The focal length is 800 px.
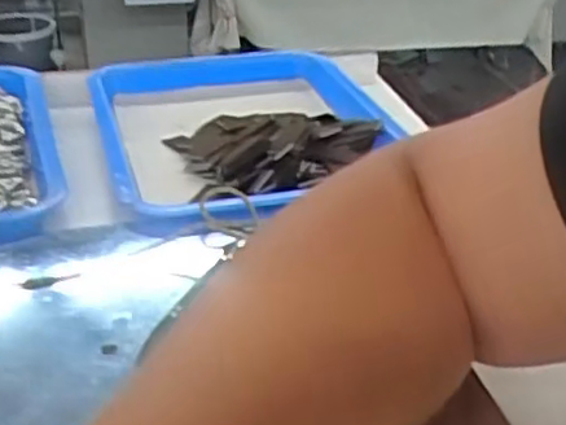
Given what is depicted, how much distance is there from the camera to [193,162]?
23.91 inches

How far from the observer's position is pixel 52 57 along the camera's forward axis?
2595mm

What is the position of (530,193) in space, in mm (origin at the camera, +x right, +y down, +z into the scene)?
(110, -8, 357)

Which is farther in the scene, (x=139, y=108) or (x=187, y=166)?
(x=139, y=108)

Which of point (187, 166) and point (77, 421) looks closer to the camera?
point (77, 421)

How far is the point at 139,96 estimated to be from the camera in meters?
0.71

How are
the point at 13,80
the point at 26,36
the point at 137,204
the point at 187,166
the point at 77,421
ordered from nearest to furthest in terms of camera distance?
the point at 77,421
the point at 137,204
the point at 187,166
the point at 13,80
the point at 26,36

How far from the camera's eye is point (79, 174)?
59.1 centimetres

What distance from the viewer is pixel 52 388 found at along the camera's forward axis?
381mm

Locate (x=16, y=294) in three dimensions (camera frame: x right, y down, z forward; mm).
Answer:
(-147, 45, 442)

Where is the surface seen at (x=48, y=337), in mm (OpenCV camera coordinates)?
(-121, 64, 415)

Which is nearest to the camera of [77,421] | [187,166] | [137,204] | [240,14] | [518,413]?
[77,421]

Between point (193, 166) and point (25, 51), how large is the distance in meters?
2.16

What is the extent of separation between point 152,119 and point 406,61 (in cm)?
207.9

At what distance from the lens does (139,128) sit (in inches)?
26.89

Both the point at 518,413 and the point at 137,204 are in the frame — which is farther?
the point at 137,204

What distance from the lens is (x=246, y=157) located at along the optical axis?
58.6 centimetres

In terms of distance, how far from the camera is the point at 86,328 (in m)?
0.42

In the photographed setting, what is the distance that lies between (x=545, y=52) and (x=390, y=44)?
706 millimetres

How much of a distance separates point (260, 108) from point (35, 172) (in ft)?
0.70

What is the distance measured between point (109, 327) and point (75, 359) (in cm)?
2.5

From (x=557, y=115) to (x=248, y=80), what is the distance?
48.6 centimetres

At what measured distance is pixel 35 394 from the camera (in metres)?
0.38
